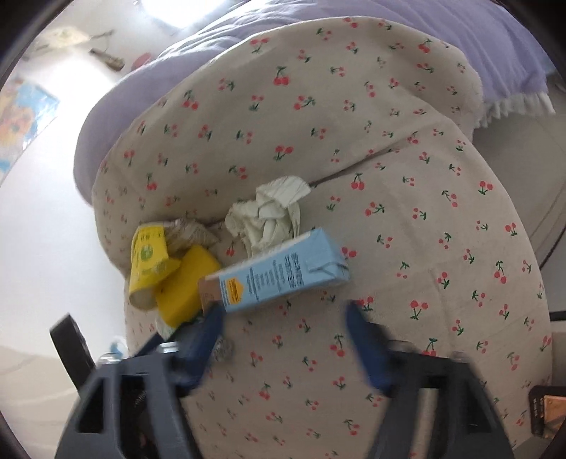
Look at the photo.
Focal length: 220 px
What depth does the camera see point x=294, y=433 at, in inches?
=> The depth is 5.9 in.
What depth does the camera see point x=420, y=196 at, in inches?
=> The depth is 6.2 in.
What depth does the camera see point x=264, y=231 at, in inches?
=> The depth is 6.9 in.
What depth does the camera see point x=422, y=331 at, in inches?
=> The depth is 5.2 in.
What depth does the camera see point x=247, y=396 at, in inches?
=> The depth is 7.2 in.
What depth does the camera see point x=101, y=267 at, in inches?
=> The depth is 26.4 in.
